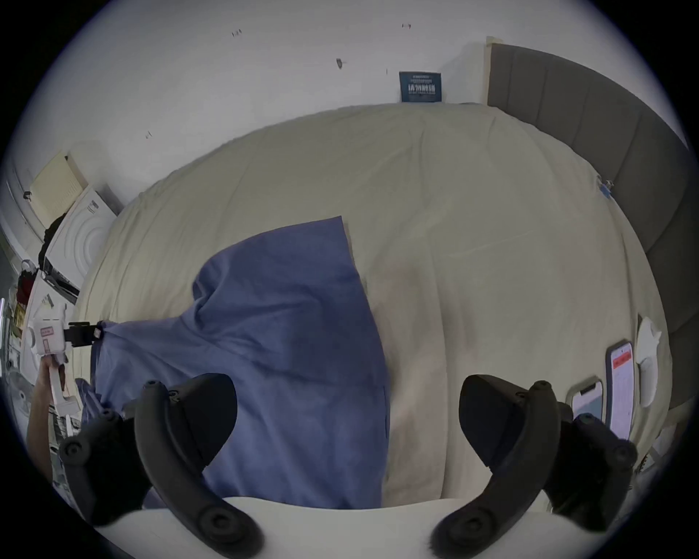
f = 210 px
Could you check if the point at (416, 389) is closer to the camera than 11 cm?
nope
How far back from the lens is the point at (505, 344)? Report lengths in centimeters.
Close to 14.0 cm.
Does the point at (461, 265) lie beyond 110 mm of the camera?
yep
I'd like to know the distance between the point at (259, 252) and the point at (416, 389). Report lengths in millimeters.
Estimated: 217 mm.
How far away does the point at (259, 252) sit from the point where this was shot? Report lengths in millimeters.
Somewhere near 229 mm.
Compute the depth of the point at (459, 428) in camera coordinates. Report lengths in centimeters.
Maybe 11.7 cm.
